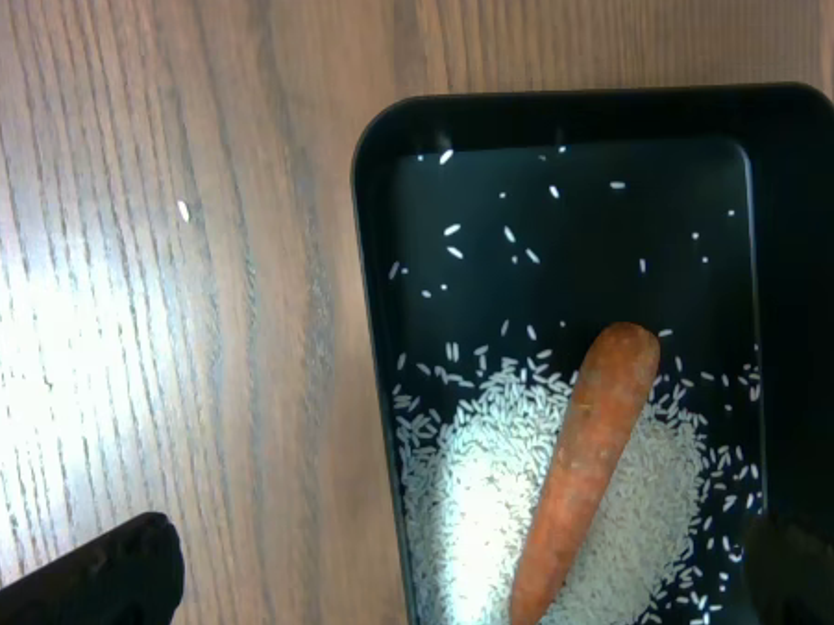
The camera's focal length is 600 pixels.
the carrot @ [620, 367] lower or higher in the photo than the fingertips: higher
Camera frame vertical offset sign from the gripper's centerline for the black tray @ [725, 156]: up
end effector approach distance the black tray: 7.6in
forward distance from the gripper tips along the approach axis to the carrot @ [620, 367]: 4.8in
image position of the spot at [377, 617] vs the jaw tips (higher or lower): lower
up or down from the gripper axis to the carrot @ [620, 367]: down
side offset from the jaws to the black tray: 4.6in to the right
